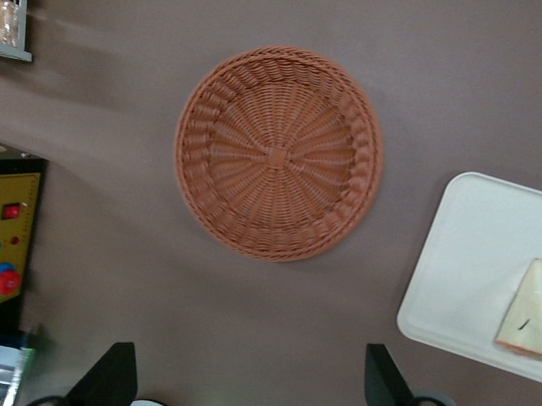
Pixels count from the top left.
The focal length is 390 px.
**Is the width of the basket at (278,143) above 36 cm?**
no

